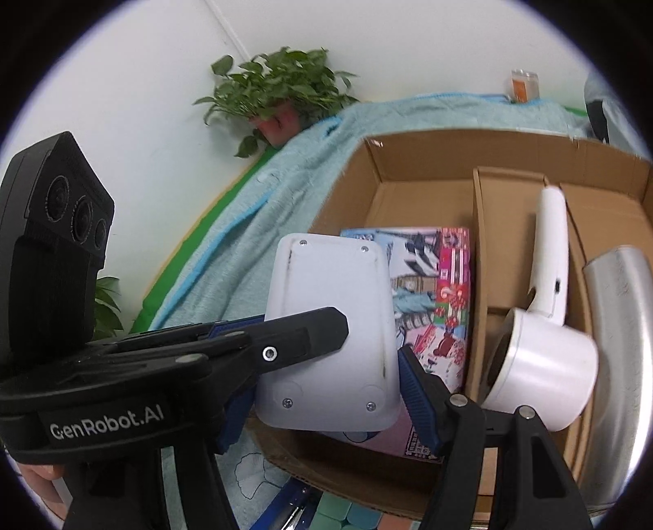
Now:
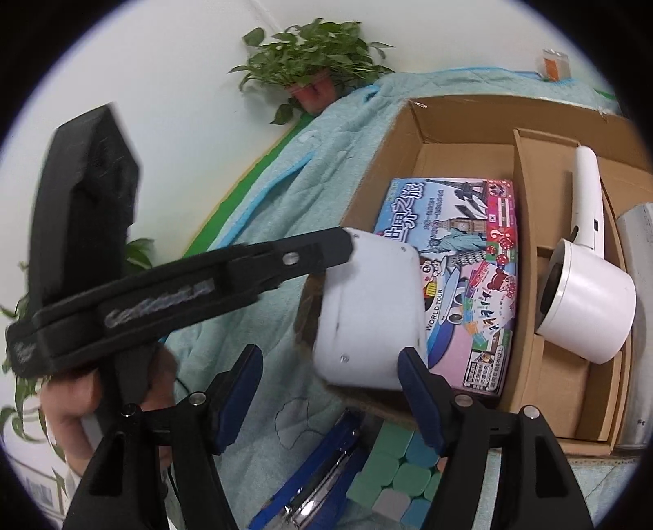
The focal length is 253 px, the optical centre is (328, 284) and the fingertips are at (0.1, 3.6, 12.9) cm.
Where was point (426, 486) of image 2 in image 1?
out of view
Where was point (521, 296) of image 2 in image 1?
[470, 361]
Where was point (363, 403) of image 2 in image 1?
[307, 469]
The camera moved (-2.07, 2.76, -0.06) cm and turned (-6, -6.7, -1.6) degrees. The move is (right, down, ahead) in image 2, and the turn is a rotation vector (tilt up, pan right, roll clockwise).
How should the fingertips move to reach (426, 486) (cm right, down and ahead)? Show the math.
Same point in image 1: out of view, so can't triangulate
Estimated depth ≈ 8.5 cm
Right of the camera ≈ 4.7 cm
Down from the camera ≈ 9.7 cm
Offset = (right, down, depth) - fingertips = (4.7, 9.7, 8.5) - (0.1, 3.6, 12.9) = (4.6, 6.1, -4.4) cm
Between the fingers? no
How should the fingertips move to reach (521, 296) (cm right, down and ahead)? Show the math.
Same point in image 1: (470, 361)
Lens distortion: too large to triangulate
Estimated depth ≈ 11.3 cm
Right of the camera ≈ 11.0 cm
Down from the camera ≈ 0.6 cm
Offset = (right, down, depth) - fingertips = (11.0, 0.6, 11.3) - (0.1, 3.6, 12.9) = (10.9, -3.0, -1.6) cm
Between the fingers? no
